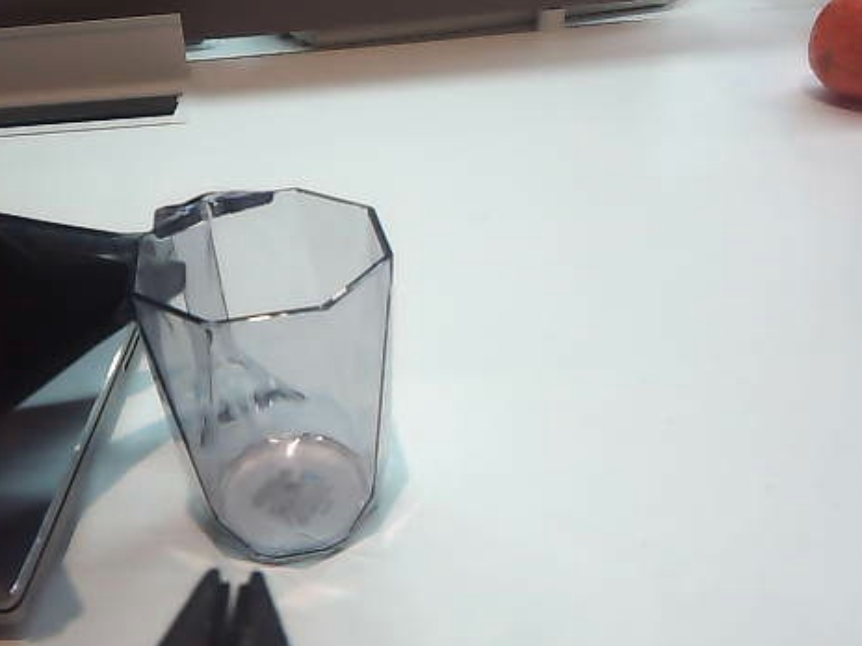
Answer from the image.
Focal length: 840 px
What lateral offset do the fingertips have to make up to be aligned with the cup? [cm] 1.6 to the left
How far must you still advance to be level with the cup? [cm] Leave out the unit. 13.0
